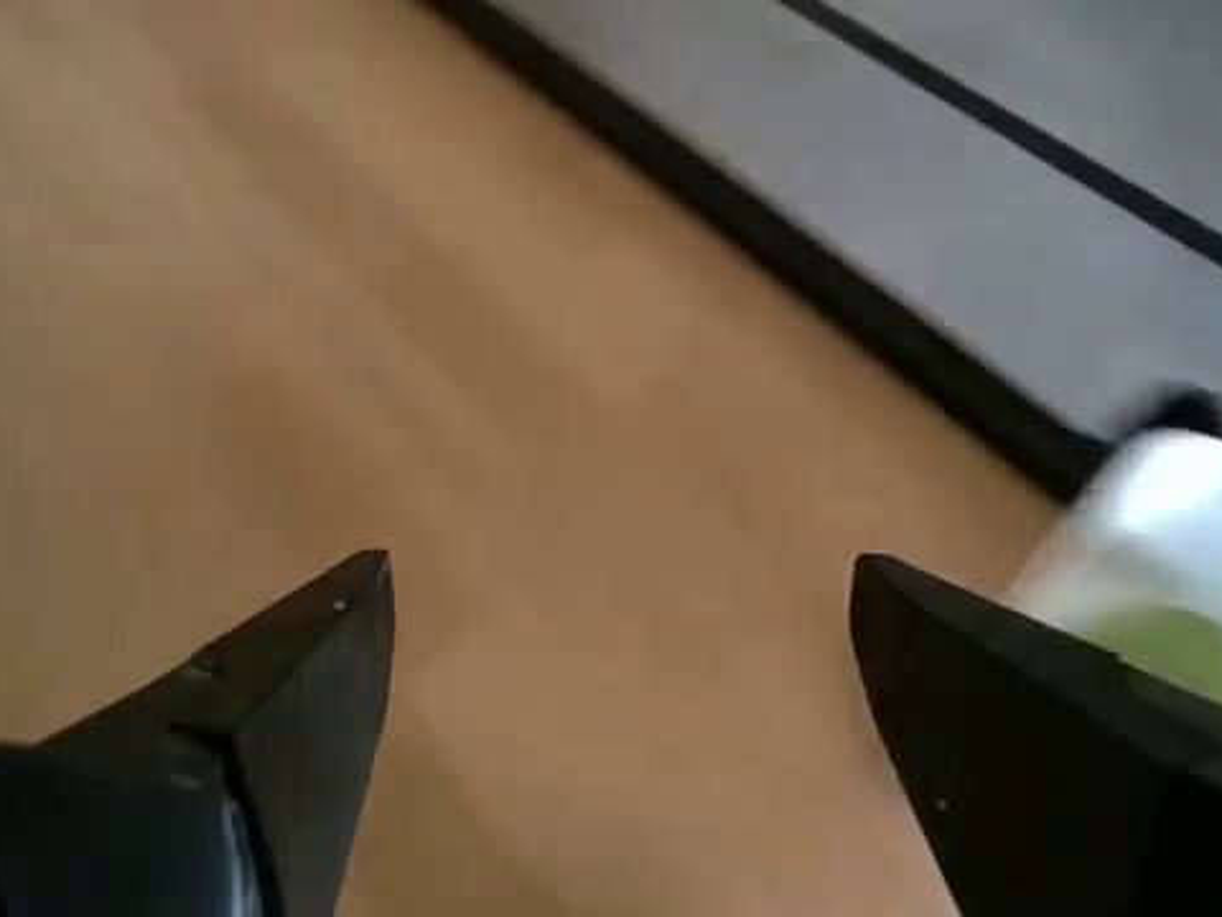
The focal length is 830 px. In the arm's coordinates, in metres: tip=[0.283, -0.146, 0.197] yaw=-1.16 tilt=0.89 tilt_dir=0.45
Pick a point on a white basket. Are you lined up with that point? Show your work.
White basket: pixel (1195, 574)
Spot straight below the gripper: (615, 806)
Offset right in the image ≈ 0.184 m
Offset up in the image ≈ 0.059 m
Image right, in the arm's axes = (cos(yaw), sin(yaw)) = (cos(-1.16), sin(-1.16)) = (0.399, -0.917)
Image up, in the arm's axes = (-sin(yaw), cos(yaw)) = (0.917, 0.399)
Move = offset right * image right + offset up * image up = 0.184 * (0.399, -0.917) + 0.059 * (0.917, 0.399) = (0.128, -0.145) m
Target = tip + move = (0.283, -0.146) + (0.128, -0.145) = (0.411, -0.291) m
Length of the move = sqrt(0.128^2 + (-0.145)^2) = 0.193 m
Lined up (within 0.02 m)? 0.193 >= 0.02, so no
